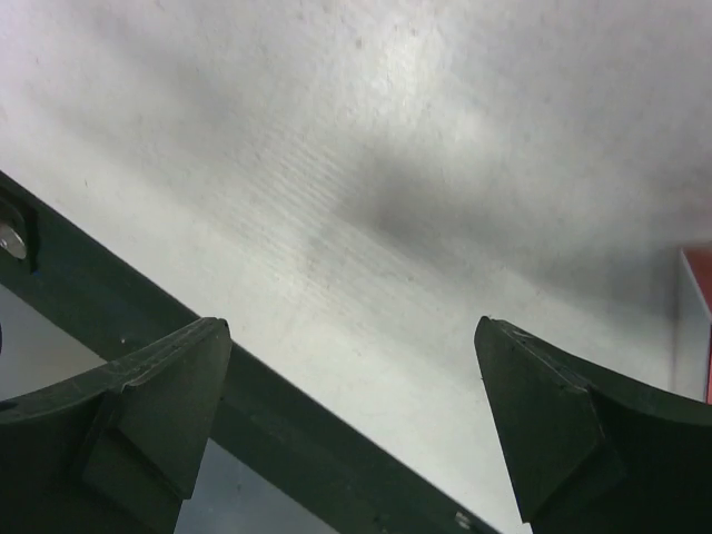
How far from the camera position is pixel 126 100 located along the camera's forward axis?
210 mm

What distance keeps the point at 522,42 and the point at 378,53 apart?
0.047 metres

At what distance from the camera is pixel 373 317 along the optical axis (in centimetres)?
21.5

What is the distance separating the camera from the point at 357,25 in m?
0.148

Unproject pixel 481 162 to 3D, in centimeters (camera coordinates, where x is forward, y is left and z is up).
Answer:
(15.4, -4.5, 3.6)

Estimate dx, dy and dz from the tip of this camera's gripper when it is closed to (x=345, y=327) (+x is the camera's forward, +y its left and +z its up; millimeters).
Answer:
(78, 1, -13)

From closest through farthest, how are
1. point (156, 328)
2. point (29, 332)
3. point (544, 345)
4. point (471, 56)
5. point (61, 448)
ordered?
1. point (61, 448)
2. point (544, 345)
3. point (471, 56)
4. point (156, 328)
5. point (29, 332)

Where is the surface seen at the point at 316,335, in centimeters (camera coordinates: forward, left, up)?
(24.0, 2.0, -3.8)

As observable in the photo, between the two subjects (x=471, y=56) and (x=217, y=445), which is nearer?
(x=471, y=56)

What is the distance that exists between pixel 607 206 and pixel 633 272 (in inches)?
1.05

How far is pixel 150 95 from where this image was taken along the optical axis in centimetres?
20.1

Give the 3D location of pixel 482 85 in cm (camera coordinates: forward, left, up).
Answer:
(14.1, -4.2, 5.9)

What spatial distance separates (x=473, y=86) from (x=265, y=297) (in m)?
0.153

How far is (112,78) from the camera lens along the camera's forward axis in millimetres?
206

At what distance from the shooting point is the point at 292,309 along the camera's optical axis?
23.8 cm

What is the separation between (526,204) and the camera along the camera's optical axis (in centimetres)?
15.5

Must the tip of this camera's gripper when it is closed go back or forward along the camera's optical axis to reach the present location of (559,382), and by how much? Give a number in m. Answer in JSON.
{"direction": "back", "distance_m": 0.058}

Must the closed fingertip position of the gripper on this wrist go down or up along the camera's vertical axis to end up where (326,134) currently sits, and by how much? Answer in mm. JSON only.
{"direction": "up", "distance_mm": 71}

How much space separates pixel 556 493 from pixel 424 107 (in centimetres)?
12.2

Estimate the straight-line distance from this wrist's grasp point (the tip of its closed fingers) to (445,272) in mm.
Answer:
57

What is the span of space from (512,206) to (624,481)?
0.105 meters

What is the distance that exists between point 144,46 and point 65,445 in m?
0.179

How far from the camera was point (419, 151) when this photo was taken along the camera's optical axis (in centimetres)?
16.2

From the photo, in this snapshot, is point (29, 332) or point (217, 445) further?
point (29, 332)

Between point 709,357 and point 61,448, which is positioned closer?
point 61,448

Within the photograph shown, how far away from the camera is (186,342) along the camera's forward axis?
0.118 metres

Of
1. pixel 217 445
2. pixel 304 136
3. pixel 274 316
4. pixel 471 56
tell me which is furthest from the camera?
pixel 217 445
